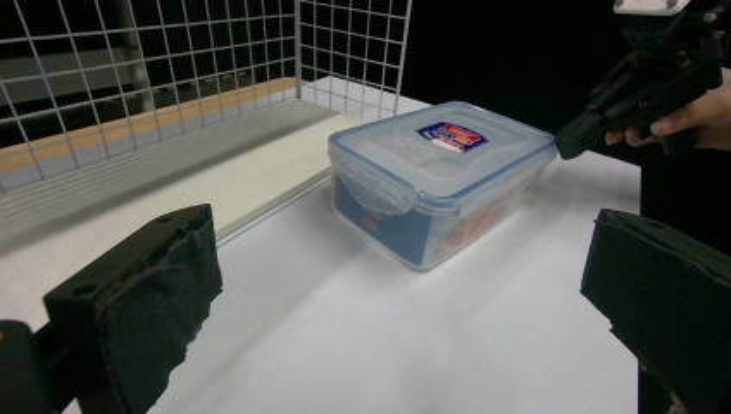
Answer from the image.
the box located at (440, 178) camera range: 10.2 inches
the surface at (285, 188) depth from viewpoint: 13.0 inches
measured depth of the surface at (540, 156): 12.2 inches
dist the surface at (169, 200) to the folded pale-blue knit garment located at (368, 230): folded pale-blue knit garment not found
